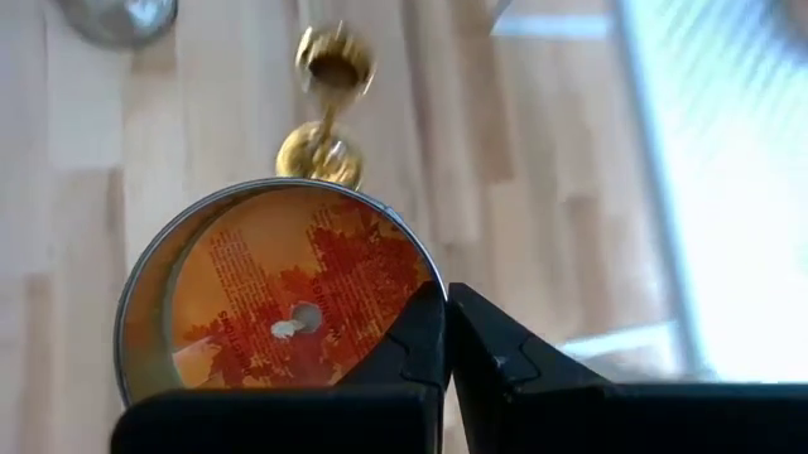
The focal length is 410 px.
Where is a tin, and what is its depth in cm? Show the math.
Position in the image: (229, 323)
Edge pixels: (120, 299), (436, 268)
Apparent size = sqrt((436 - 120)^2 + (299 - 268)^2) = 318 px
Physical size ≈ 8.4 cm
Distance from the camera = focal length * physical size / apparent size = 410 * 8.4 / 318 = 10.8 cm
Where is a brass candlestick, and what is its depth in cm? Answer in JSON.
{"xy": [318, 155], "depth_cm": 30.9}
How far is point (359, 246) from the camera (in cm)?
11.8
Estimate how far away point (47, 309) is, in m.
0.265
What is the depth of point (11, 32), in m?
0.283
